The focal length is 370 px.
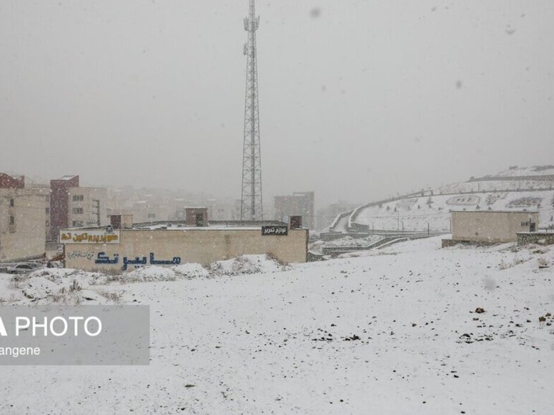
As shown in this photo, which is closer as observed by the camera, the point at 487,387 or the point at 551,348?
the point at 487,387

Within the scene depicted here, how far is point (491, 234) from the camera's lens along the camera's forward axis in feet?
115

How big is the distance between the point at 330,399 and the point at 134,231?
92.6 ft

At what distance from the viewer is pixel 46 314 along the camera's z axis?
13.5 m

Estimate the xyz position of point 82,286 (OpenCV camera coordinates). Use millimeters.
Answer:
(-10809, 4417, 20281)

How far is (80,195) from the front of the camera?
69971mm

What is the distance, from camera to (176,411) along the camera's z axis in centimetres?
732

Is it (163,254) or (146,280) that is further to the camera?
(163,254)

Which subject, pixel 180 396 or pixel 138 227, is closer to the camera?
pixel 180 396

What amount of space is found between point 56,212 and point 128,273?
5162 cm

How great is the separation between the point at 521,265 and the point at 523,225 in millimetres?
20226

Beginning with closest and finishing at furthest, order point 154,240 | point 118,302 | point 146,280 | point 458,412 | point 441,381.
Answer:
point 458,412
point 441,381
point 118,302
point 146,280
point 154,240

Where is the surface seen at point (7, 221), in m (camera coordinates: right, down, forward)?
(-38.62, 2.07, 51.50)

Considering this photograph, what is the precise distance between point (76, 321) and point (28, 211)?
170ft

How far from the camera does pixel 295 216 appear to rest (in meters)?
35.7

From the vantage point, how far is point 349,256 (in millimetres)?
40607

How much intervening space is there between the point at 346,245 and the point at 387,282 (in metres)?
35.5

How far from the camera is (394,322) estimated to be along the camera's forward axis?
12900mm

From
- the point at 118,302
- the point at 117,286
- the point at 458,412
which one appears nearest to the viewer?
the point at 458,412

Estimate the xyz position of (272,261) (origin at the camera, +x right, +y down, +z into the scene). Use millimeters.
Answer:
(-459, 4626, 32160)

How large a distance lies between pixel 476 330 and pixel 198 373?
7.95 meters

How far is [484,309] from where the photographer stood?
41.5 feet

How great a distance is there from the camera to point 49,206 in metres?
68.2
